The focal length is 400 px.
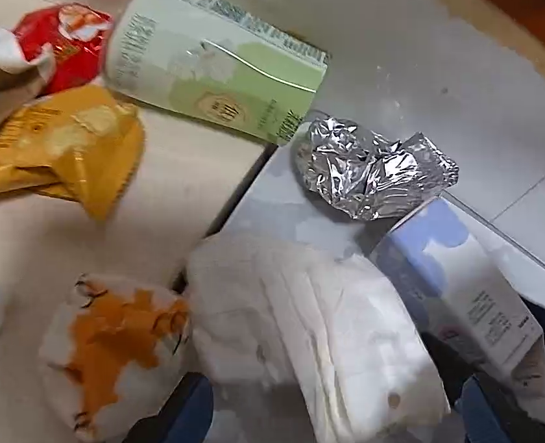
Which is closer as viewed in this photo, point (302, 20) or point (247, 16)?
point (247, 16)

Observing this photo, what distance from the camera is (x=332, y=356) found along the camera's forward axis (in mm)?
117

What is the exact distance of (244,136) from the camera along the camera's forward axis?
0.693 ft

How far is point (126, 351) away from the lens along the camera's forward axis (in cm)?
11.0

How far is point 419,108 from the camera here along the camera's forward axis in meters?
0.21

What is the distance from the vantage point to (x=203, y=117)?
191 mm

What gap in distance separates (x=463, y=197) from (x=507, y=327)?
0.12 metres

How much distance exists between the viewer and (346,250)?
0.19 metres

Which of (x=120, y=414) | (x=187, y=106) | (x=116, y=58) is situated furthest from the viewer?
(x=187, y=106)

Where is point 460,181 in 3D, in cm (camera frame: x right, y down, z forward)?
(11.4, -2.7, 22.6)

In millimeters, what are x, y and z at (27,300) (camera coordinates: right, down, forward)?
(-97, 27, 133)

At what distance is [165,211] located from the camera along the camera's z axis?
6.83 inches

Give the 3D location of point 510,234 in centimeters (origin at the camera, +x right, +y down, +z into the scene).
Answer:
(15.7, 0.5, 23.3)

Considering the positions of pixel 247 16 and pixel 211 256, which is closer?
pixel 211 256

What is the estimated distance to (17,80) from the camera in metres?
0.15

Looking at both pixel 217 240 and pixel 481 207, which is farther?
pixel 481 207

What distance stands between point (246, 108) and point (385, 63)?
81 mm

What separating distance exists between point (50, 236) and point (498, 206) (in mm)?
247

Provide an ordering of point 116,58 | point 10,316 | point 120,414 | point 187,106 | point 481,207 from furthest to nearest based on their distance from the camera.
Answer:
point 481,207 > point 187,106 > point 116,58 > point 10,316 > point 120,414

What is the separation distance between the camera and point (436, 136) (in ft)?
0.70

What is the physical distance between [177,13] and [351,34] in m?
0.09

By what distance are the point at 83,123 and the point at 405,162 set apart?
144 mm

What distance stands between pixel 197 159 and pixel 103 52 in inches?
2.85
